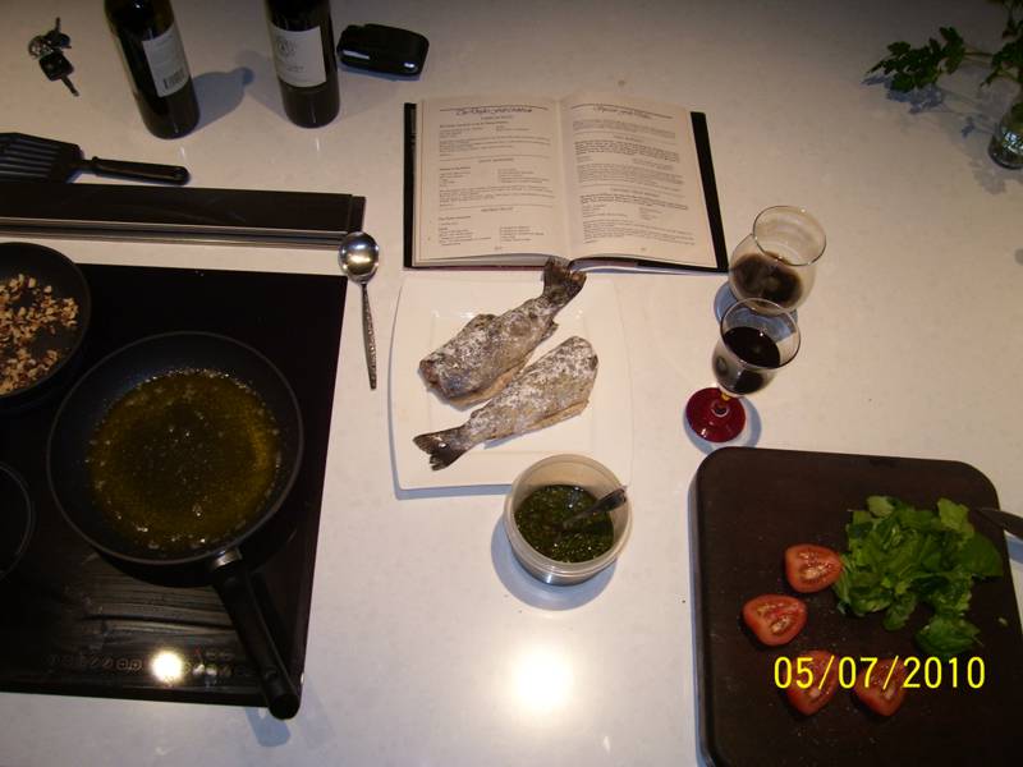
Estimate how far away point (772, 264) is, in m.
1.165
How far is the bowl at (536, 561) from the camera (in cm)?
110.2
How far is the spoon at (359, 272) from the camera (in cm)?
124.0
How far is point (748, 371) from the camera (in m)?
1.086
